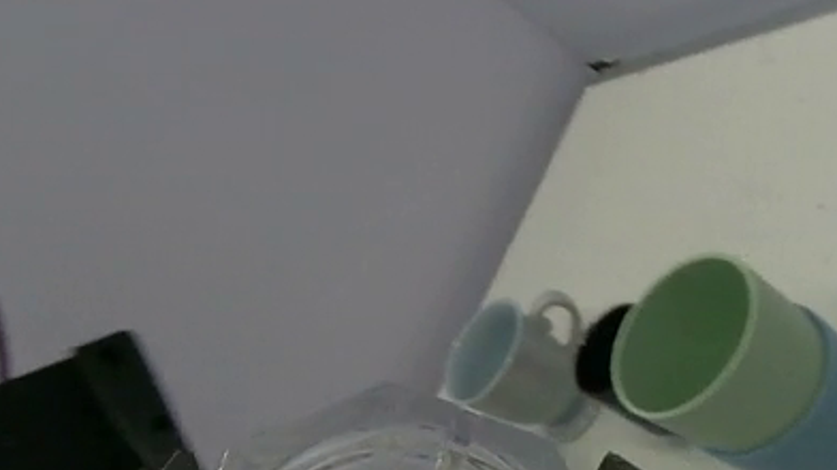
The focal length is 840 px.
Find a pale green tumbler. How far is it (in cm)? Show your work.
Pixel: (688, 377)
Opposite edges: (640, 299), (794, 421)
Apparent size = sqrt((794 - 640)^2 + (421 - 299)^2) = 196 px
True size ≈ 8.9 cm
Depth = focal length * true size / apparent size = 840 * 8.9 / 196 = 38.1 cm
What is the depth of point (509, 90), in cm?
89.4
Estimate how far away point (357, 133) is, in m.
0.832
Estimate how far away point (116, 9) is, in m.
0.731
